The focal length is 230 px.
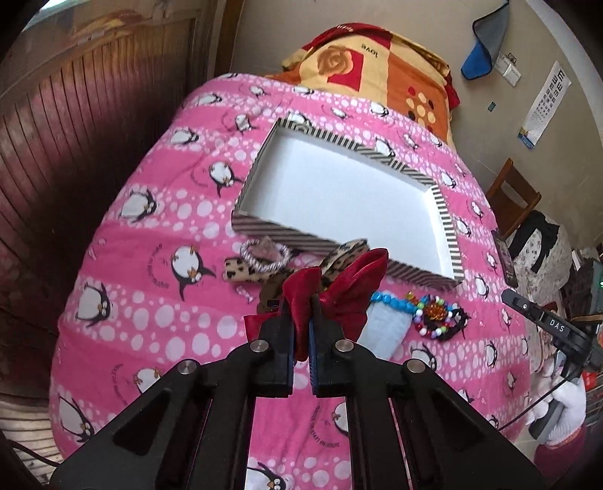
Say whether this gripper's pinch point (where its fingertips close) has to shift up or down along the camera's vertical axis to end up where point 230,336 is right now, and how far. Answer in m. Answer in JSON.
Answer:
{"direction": "down", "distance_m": 0.050}

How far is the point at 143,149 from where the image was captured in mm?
442

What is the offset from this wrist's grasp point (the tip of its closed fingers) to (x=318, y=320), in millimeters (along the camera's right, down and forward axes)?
(8, -5, -40)

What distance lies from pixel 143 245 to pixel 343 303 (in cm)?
22.0

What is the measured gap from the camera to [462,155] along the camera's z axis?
83.0cm

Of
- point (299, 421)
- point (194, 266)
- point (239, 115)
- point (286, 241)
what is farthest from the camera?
point (239, 115)

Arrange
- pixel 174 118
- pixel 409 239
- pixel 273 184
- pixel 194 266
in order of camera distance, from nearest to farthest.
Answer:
pixel 194 266 → pixel 273 184 → pixel 409 239 → pixel 174 118

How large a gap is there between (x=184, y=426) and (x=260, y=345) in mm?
38

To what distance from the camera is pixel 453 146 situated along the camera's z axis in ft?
1.94

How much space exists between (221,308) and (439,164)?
0.59 metres

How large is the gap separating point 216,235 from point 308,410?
0.21 metres

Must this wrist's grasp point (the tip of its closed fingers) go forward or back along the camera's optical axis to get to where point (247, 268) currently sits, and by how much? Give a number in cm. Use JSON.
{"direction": "forward", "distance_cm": 9.4}

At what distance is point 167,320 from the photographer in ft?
0.62

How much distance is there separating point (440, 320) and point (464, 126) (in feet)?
3.02

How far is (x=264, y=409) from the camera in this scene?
6.89 inches

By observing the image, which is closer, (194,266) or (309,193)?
(194,266)

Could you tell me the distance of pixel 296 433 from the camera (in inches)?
6.62

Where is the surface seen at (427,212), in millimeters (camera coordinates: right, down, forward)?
(251, -68, 399)

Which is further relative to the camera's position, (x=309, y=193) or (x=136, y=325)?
(x=309, y=193)

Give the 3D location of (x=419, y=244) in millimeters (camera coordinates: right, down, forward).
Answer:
(195, -4, 340)

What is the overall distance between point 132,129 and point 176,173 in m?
0.27

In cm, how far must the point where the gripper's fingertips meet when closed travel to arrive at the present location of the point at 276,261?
10.2

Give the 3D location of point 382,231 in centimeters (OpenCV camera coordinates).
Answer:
(12.4, -2.2, 32.8)

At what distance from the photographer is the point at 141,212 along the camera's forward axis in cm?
23.4

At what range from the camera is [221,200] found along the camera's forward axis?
278 millimetres

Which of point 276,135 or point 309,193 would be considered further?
point 276,135

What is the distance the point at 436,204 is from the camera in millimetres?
386
